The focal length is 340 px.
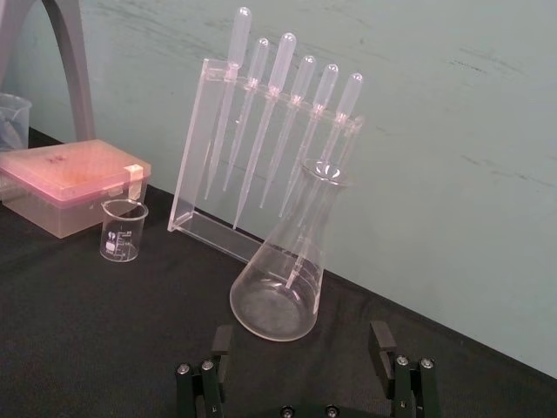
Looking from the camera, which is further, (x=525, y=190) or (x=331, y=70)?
(x=525, y=190)

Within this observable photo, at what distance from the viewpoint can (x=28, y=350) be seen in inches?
8.90

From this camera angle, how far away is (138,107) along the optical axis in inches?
29.29

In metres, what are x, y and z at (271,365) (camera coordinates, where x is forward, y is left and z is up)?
(0.279, 0.008, -0.123)

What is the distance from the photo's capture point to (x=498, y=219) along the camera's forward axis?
56.4cm

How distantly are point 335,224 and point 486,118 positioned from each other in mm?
305

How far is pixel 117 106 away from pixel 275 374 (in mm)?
713

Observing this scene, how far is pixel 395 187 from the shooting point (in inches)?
23.85

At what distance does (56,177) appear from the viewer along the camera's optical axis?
0.316m

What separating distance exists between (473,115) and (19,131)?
2.053 feet

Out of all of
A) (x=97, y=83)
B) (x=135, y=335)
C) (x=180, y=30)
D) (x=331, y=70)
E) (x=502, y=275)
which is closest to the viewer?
(x=135, y=335)

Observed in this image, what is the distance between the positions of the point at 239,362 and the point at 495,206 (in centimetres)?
49.7

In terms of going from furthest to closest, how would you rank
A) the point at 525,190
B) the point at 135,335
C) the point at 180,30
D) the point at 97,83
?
1. the point at 97,83
2. the point at 180,30
3. the point at 525,190
4. the point at 135,335

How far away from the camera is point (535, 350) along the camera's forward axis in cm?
61.2

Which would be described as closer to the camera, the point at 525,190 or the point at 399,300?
the point at 525,190

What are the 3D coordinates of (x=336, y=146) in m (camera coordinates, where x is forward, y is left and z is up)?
(0.345, -0.055, 0.068)

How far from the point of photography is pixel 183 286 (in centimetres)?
32.3

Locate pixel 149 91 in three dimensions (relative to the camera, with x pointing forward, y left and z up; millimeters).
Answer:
(723, 281, 262)

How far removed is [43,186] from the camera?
308 millimetres

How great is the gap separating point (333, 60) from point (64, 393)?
0.568 meters

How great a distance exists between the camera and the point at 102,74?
0.747 m

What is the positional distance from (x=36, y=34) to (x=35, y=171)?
640mm

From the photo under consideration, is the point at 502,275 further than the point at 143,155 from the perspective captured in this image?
No
